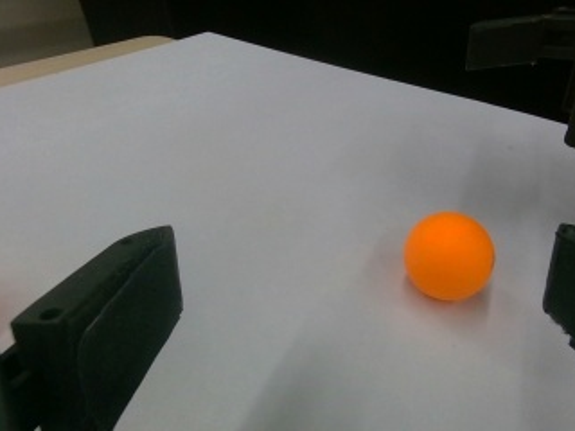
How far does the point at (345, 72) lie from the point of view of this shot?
420 mm
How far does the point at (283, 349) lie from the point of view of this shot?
160 mm
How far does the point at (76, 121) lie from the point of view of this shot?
305 mm
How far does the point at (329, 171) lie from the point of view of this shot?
266 mm
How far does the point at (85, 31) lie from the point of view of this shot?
1498 mm
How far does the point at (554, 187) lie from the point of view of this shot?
260 mm
